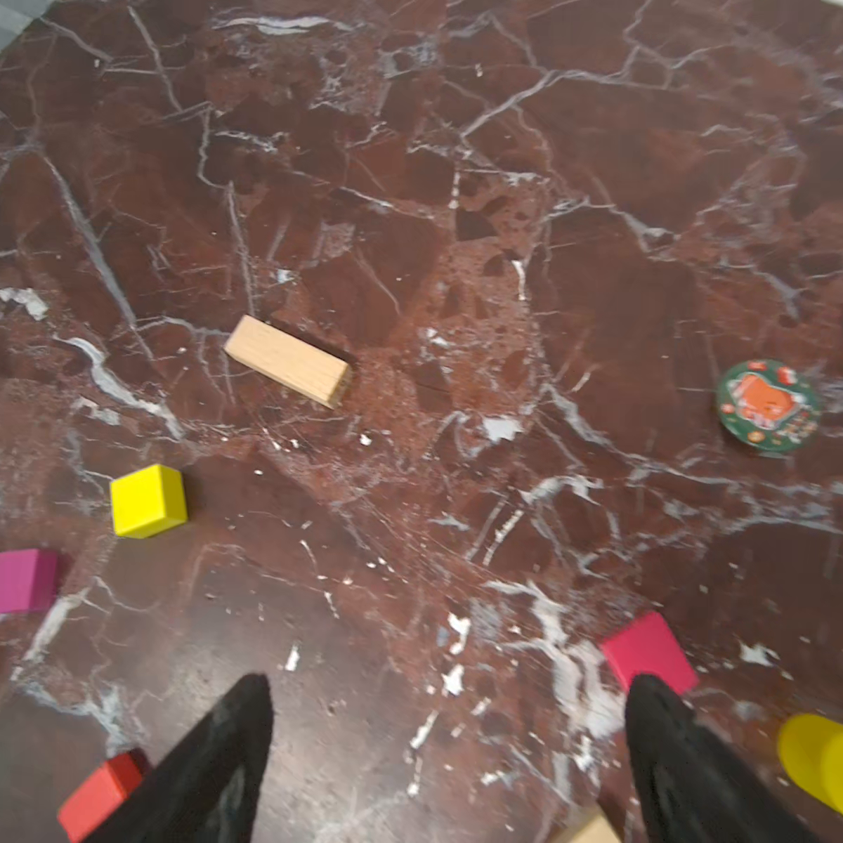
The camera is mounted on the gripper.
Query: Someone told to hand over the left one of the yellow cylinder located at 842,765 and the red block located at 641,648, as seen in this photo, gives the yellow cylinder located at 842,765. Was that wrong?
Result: Yes.
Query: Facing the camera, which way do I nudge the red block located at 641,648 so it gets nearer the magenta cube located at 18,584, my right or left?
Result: Right.
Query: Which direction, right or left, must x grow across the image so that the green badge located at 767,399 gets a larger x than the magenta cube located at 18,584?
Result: Right.
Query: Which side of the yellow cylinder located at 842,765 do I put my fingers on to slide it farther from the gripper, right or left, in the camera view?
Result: Left.
